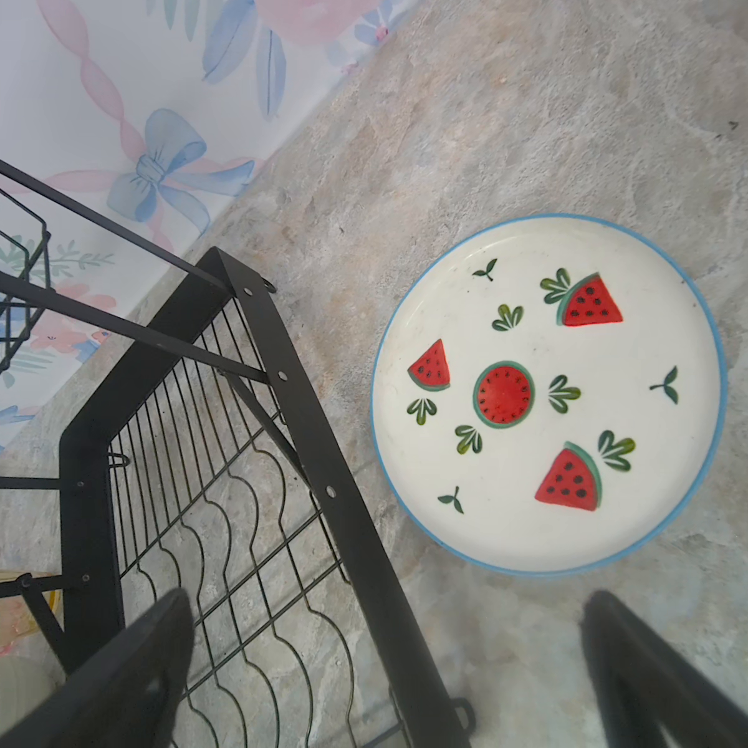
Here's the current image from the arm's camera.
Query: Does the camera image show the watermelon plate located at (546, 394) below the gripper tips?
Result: No.
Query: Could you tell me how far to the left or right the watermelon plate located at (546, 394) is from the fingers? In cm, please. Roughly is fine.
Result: It's 10 cm to the right.
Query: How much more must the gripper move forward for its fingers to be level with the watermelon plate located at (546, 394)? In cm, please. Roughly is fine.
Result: Looks like 16 cm.
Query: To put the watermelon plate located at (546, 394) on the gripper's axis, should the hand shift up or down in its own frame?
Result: It's down in the gripper's frame.
